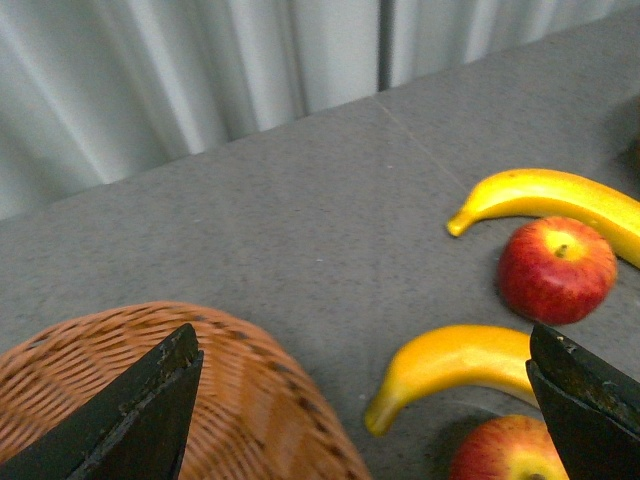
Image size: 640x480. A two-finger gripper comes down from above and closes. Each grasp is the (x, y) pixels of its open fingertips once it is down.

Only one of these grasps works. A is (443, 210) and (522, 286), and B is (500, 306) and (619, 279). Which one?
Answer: B

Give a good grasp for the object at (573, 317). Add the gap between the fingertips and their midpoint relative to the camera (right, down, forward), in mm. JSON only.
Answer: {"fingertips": [[488, 246], [617, 312]], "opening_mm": 89, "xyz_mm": [158, 22, 275]}

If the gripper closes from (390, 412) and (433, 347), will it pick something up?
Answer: No

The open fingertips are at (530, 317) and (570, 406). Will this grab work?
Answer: No

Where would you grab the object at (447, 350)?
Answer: [[420, 329], [451, 412]]

